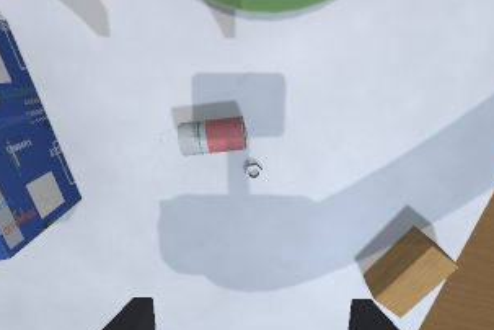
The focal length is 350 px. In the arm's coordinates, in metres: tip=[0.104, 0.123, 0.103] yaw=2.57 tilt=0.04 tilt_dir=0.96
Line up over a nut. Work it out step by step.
Nut: pixel (250, 175)
Going straight down, the gripper lands at: (254, 173)
Gap right in the picture ~ -0.003 m
Gap up in the picture ~ -0.001 m
Picture right, in the arm's axes = (cos(yaw), sin(yaw)) = (cos(2.57), sin(2.57)) = (-0.841, 0.541)
Picture up, in the arm's axes = (-sin(yaw), cos(yaw)) = (-0.541, -0.841)
Move = gap right * picture right + gap up * picture up = -0.003 * (-0.841, 0.541) + (-0.001) * (-0.541, -0.841) = (0.003, -0.001) m
Goal = tip + move = (0.104, 0.123) + (0.003, -0.001) = (0.107, 0.122) m
Length of the move = sqrt(0.003**2 + (-0.001)**2) = 0.003 m
Already lined up (within 0.02 m)? 0.003 < 0.02, so yes
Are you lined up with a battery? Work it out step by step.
Battery: pixel (212, 136)
Going straight down, the gripper lands at: (254, 173)
Gap right in the picture ~ -0.031 m
Gap up in the picture ~ 0.037 m
Picture right, in the arm's axes = (cos(yaw), sin(yaw)) = (cos(2.57), sin(2.57)) = (-0.841, 0.541)
Picture up, in the arm's axes = (-sin(yaw), cos(yaw)) = (-0.541, -0.841)
Move = gap right * picture right + gap up * picture up = -0.031 * (-0.841, 0.541) + 0.037 * (-0.541, -0.841) = (0.006, -0.048) m
Goal = tip + move = (0.104, 0.123) + (0.006, -0.048) = (0.110, 0.075) m
Length of the move = sqrt(0.006**2 + (-0.048)**2) = 0.048 m
Lined up (within 0.02 m)? 0.048 >= 0.02, so no
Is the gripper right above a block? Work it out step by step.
Block: pixel (408, 272)
Going straight down, the gripper lands at: (254, 173)
Gap right in the picture ~ 0.129 m
Gap up in the picture ~ -0.074 m
Picture right, in the arm's axes = (cos(yaw), sin(yaw)) = (cos(2.57), sin(2.57)) = (-0.841, 0.541)
Picture up, in the arm's axes = (-sin(yaw), cos(yaw)) = (-0.541, -0.841)
Move = gap right * picture right + gap up * picture up = 0.129 * (-0.841, 0.541) + (-0.074) * (-0.541, -0.841) = (-0.068, 0.132) m
Goal = tip + move = (0.104, 0.123) + (-0.068, 0.132) = (0.036, 0.255) m
Length of the move = sqrt((-0.068)**2 + 0.132**2) = 0.148 m
Lined up (within 0.02 m)? 0.148 >= 0.02, so no
